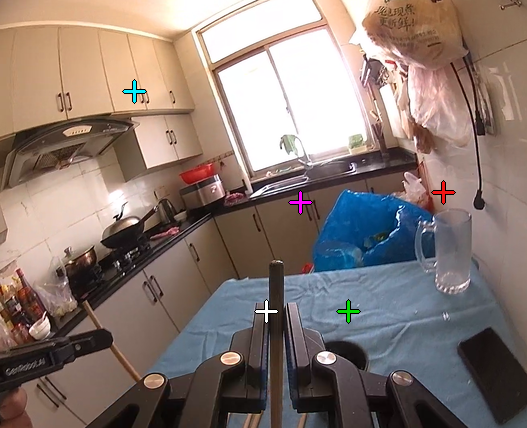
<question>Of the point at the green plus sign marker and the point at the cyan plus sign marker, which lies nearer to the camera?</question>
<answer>point at the green plus sign marker</answer>
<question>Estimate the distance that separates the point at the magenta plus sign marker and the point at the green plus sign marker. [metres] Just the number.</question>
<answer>1.142</answer>
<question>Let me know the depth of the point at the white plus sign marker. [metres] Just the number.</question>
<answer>0.108</answer>
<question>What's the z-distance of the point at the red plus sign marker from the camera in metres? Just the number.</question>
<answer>0.845</answer>
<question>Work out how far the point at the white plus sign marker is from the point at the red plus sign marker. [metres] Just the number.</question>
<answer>1.068</answer>
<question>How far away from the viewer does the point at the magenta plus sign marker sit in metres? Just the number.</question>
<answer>1.550</answer>
